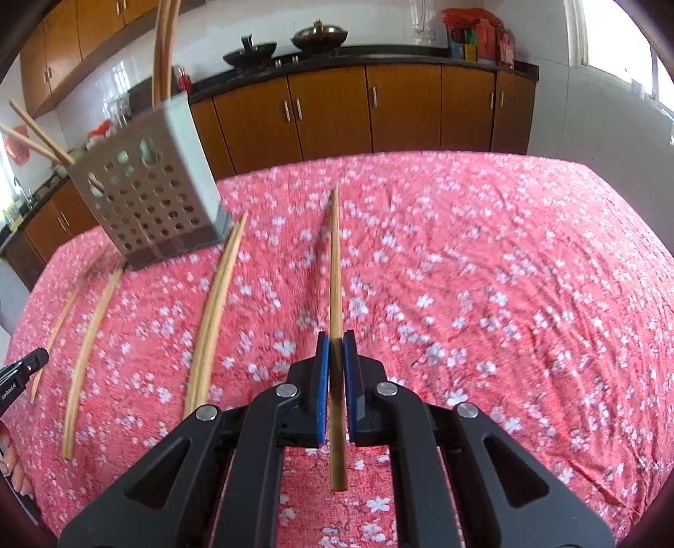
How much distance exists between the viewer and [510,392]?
0.112 metres

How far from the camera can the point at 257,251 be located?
0.720ft

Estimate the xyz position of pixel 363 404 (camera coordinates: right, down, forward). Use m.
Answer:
(0.008, 0.040, 0.073)

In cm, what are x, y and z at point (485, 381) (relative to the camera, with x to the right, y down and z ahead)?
(8.4, 6.1, 12.0)

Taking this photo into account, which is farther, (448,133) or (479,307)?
(448,133)

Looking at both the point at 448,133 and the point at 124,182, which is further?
the point at 448,133

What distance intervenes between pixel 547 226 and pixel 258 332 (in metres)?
0.291

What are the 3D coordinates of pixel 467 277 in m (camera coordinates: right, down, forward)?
(0.096, 0.002, 0.173)

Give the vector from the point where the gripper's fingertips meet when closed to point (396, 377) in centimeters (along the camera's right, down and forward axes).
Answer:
(3.2, 2.1, 0.3)

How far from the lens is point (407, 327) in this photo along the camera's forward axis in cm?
15.3

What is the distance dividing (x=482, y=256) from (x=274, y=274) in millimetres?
168

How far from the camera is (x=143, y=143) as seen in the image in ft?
0.471

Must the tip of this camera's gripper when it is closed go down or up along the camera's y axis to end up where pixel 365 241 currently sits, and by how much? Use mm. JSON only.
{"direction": "up", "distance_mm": 63}

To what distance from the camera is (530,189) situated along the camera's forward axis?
0.255 m

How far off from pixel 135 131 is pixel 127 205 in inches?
2.96

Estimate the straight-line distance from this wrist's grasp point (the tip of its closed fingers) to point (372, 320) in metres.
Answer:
0.038

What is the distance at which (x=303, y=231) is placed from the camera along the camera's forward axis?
0.231 metres

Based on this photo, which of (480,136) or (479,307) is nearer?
(479,307)

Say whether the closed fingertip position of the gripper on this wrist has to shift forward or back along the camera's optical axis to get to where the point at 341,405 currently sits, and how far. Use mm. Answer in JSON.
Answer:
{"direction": "back", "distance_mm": 26}

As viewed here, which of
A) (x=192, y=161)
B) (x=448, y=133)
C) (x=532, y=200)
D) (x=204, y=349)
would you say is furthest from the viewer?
(x=448, y=133)

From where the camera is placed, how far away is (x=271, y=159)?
1271 mm

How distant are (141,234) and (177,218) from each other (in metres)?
0.048

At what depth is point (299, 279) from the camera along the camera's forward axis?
0.627 ft

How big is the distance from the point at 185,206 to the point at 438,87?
4.720 ft

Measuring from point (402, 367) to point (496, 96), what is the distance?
5.609 feet

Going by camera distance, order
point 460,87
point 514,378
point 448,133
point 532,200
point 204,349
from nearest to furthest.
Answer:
point 514,378, point 204,349, point 532,200, point 460,87, point 448,133

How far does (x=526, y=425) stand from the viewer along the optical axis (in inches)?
3.76
